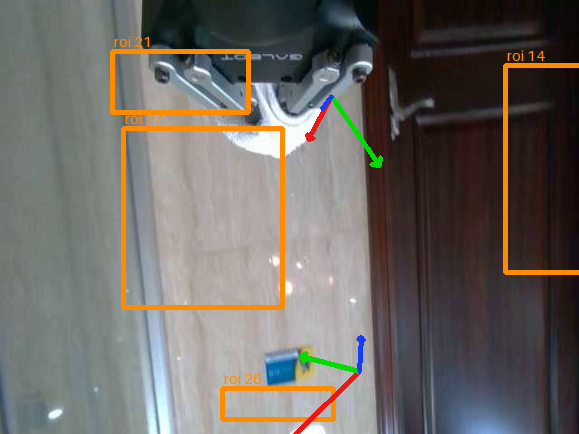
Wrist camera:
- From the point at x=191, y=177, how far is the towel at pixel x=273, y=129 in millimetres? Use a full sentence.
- Measured in 3D, the distance from the point at x=191, y=177 to the towel at pixel x=273, y=129 is 534 millimetres.
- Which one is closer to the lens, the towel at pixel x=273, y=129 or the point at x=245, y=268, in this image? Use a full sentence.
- Depth-wise, of the towel at pixel x=273, y=129 and the point at x=245, y=268, the nearer is the towel at pixel x=273, y=129.
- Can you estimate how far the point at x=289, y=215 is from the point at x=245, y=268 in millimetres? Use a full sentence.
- Going straight from the point at x=245, y=268 to the point at x=289, y=215 covers 142 millimetres.
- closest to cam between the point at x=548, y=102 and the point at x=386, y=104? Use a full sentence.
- Between the point at x=386, y=104 and the point at x=548, y=102, the nearer to the camera turns out to be the point at x=386, y=104.
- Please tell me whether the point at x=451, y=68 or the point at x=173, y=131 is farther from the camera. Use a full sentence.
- Comparing the point at x=451, y=68 with the point at x=173, y=131, the object at greater depth is the point at x=451, y=68.
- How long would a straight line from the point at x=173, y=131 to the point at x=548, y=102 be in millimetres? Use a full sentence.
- The point at x=173, y=131 and the point at x=548, y=102 sit about 1060 millimetres from each other.
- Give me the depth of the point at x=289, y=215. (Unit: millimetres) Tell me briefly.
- The depth at the point at x=289, y=215 is 706 millimetres.
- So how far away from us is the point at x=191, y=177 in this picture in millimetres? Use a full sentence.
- The distance between the camera and the point at x=191, y=177 comes out to 669 millimetres.
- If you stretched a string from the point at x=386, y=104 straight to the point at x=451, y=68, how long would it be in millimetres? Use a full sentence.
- The point at x=386, y=104 and the point at x=451, y=68 are 283 millimetres apart.
